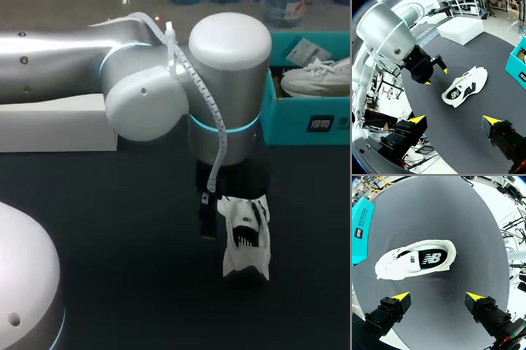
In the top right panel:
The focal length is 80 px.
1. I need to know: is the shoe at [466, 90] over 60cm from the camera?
No.
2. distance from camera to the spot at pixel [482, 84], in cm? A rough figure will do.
37cm from the camera.
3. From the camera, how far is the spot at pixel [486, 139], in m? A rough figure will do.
Looks like 0.28m.
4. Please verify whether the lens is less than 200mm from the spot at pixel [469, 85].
No.
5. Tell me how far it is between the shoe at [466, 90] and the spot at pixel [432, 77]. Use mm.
Somewhere around 308mm.
